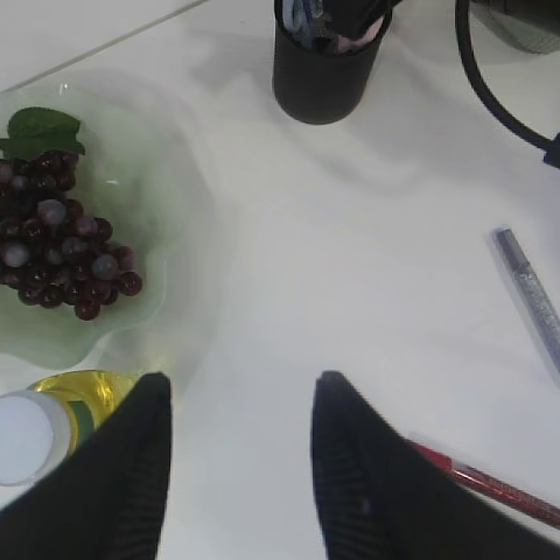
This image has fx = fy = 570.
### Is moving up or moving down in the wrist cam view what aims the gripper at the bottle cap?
down

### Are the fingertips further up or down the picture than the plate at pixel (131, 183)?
down

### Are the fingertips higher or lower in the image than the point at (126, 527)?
higher

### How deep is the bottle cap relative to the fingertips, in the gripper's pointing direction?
105 mm

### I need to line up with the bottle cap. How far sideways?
95 mm to the left

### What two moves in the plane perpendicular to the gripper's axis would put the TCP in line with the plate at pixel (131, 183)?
89 mm to the left and 40 mm down

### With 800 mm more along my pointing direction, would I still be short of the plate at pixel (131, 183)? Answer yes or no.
no

